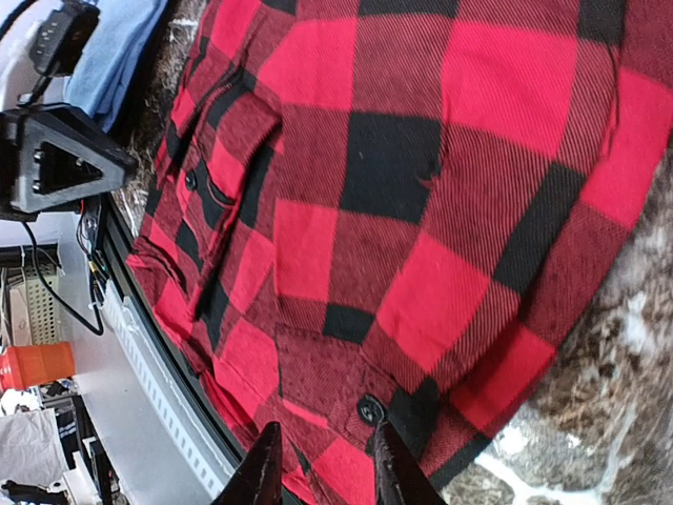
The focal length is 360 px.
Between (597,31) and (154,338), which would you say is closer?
(597,31)

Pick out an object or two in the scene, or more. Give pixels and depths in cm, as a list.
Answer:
- buttoned cuff [328, 370]: 13.5 cm

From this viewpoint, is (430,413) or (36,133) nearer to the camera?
(430,413)

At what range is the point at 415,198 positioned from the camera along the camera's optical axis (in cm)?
11.4

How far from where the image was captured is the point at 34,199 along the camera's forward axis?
0.182 meters

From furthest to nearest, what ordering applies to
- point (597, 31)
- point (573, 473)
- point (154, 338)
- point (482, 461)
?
point (154, 338)
point (482, 461)
point (573, 473)
point (597, 31)

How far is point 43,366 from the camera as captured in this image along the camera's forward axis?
53.8cm

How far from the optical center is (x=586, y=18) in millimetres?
68

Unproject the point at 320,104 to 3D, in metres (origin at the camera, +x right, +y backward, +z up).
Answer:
(-0.003, -0.131, 0.057)

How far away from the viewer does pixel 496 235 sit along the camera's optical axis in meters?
0.094

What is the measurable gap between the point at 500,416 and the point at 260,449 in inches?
2.98

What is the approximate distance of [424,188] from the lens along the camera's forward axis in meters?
0.112

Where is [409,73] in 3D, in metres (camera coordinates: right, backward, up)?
(0.027, -0.105, 0.058)

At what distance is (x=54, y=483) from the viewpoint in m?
0.591

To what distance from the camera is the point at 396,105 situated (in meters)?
0.111

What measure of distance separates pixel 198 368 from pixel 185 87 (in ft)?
0.589

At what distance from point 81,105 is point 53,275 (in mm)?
514

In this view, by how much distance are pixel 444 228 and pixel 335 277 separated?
0.048 m
